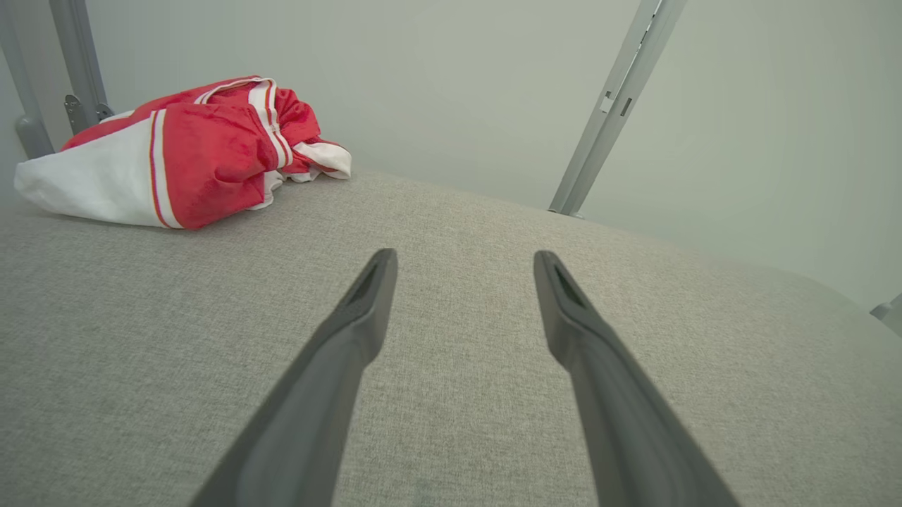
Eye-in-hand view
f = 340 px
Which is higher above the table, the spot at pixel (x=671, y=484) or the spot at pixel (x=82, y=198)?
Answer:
The spot at pixel (x=671, y=484) is higher.
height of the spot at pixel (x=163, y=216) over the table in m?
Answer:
Its height is 0.017 meters.
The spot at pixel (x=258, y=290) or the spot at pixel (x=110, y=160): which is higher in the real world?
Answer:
The spot at pixel (x=110, y=160) is higher.
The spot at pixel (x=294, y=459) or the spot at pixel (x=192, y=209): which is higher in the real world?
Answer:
The spot at pixel (x=294, y=459) is higher.
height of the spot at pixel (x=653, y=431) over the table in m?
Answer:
It's 0.143 meters up.
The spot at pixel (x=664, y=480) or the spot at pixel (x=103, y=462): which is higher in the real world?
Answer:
The spot at pixel (x=664, y=480) is higher.
